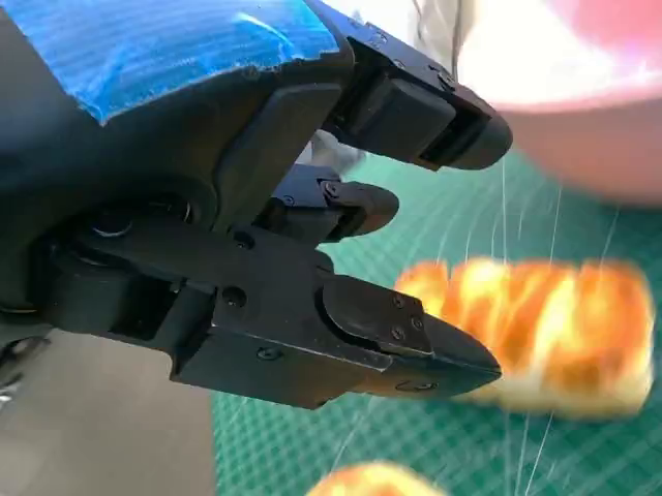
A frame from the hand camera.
Please report the distance between the lens and point 612,274. Report lengths in mm. A rough figure will do. In camera coordinates, point 612,274 has a depth of 152 mm.
Depth reading at point 478,311? Report lengths in mm. A rough figure will do. Measured from the camera, point 478,311 is 165 mm away.
Okay, point 231,422 versus point 367,420: which one's closer to the camera? Between point 367,420 and point 231,422, the nearer to the camera turns out to be point 367,420.
Give me the depth of point 543,286. Report lengths in mm. A rough figure will do. Point 543,286 appears at a camera distance of 155 mm.
Depth comparison between point 452,305 and point 402,254: which is farther? Comparing point 402,254 and point 452,305, the more distant object is point 402,254.
How far from point 612,274 is point 478,311? Report lengths in mm. A rough figure will do. In the real scene, point 478,311 and point 612,274 are separated by 51 mm, point to point.
What distance separates point 231,422 from point 367,420? Report lengths in mm. A rough figure will do. The real-world distance between point 231,422 and point 367,420 is approximately 105 mm.
